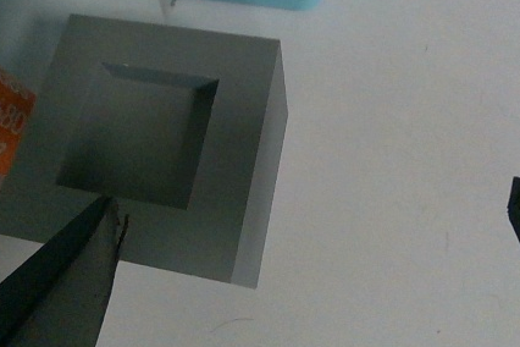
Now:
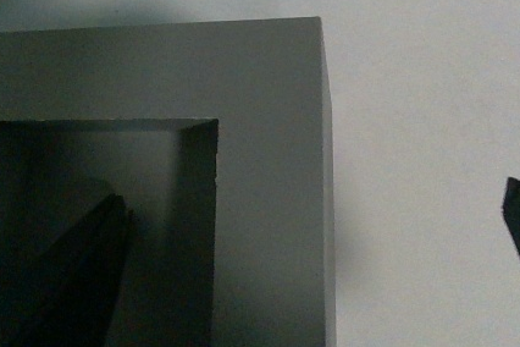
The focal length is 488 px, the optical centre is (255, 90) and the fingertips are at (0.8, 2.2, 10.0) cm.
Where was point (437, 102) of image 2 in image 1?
[355, 123]
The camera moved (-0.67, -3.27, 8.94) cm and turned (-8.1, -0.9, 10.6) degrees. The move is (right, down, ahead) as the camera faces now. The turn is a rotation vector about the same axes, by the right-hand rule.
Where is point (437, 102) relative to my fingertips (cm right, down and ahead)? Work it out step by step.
Match in image 1: (355, 123)
Lens distortion: small
Corrected for the turn = (355, 123) rotated by (8.1, 0.9, -10.6) degrees = (361, 34)
Parallax in x = 361 - 437 = -76 px
Pixels from centre = 361 - 255 = 106 px
Depth = (focal length · move right - pixels from centre · move ahead) / parallax = (488 · (-0.67) - 106 · 8.94) / (-76) = (-326.96 - 947.64) / (-76) = -1274.6 / (-76) = 16.8 cm
Right of the camera = (x - centre x) · depth / focal length = (437 - 255) · 16.8 / 488 = 6.3 cm
Down from the camera = (y - centre y) · depth / focal length = (102 - 90) · 16.8 / 488 = 0.4 cm
From the fingertips = (right, down, depth) - fingertips = (6.3, 0.4, 16.8) - (0.8, 2.2, 10.0) = (5.5, -1.8, 6.8) cm
Is that point where the fingertips would close? no
